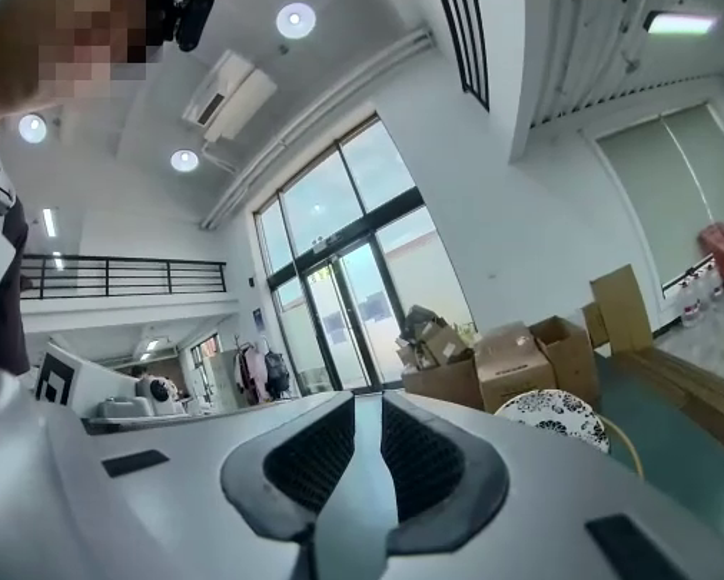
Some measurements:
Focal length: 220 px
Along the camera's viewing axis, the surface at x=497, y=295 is 87.7 inches out.
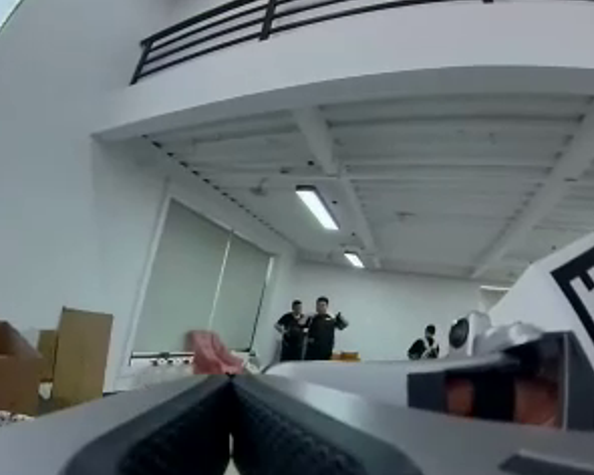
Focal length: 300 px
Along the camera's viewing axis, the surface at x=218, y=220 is 171.6 inches out.
